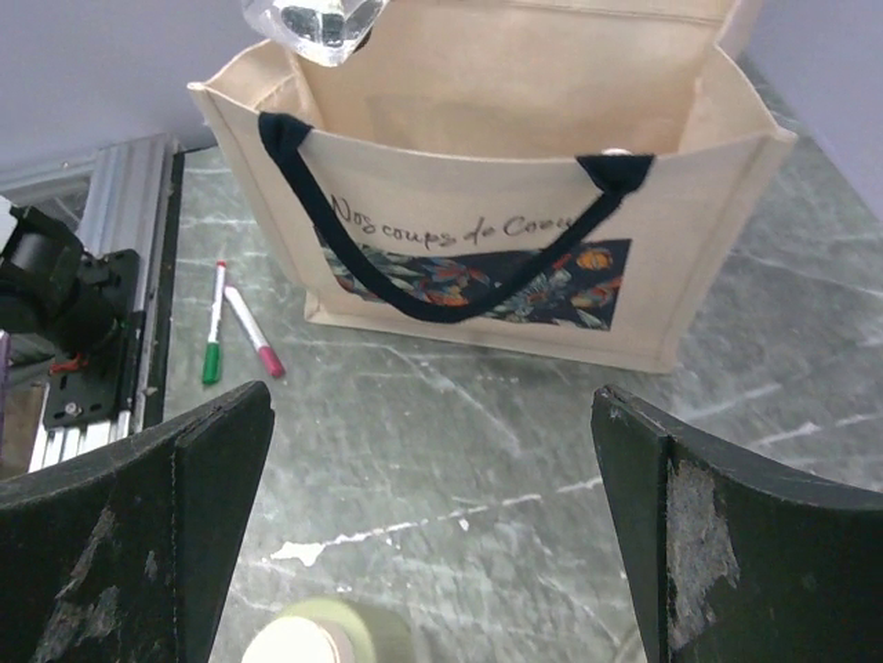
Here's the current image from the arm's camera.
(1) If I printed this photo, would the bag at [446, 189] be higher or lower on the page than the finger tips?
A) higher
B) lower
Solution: A
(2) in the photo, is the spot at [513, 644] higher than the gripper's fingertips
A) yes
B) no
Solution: B
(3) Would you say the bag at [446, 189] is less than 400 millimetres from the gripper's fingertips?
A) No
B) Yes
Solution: B
